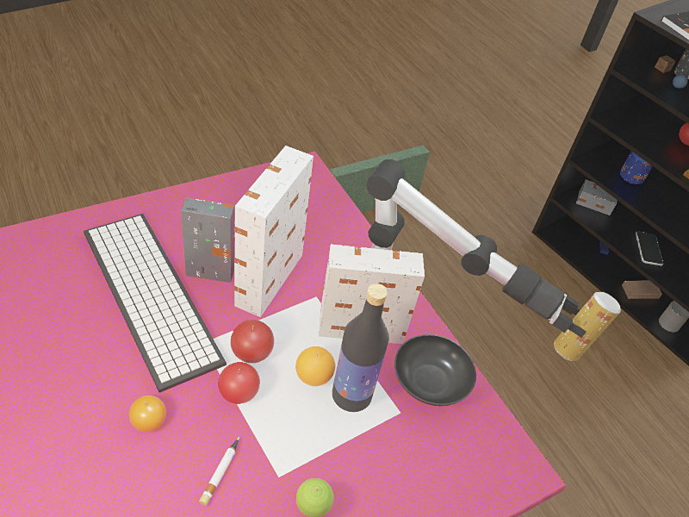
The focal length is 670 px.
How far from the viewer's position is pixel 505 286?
1.228 m

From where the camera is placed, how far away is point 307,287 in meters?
1.414

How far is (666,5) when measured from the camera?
82.69 inches

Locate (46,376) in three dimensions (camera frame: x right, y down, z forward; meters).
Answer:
(-0.531, 0.210, 1.203)

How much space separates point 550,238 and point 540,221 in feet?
0.292

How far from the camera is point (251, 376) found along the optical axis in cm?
118.0

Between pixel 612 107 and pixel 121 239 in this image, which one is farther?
pixel 612 107

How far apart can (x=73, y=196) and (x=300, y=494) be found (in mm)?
1876

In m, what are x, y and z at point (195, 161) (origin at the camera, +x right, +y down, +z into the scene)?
(-0.612, -0.399, 2.779)

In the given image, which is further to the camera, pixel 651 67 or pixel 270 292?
pixel 651 67

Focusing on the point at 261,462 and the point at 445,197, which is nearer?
the point at 261,462

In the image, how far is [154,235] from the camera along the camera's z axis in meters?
1.440

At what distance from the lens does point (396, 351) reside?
52.44 inches

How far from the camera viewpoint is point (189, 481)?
1.106 meters

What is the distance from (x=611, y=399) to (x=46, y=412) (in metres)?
1.777

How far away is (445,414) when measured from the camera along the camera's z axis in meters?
1.249

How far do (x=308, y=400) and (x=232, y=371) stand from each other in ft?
0.509
